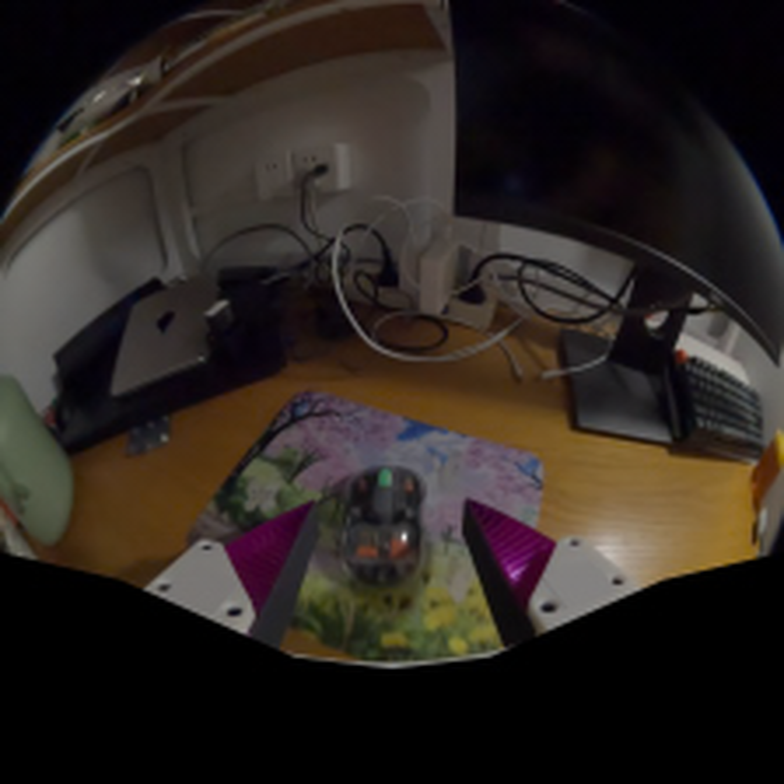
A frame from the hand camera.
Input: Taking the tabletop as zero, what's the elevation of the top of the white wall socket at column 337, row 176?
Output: 25.0 centimetres
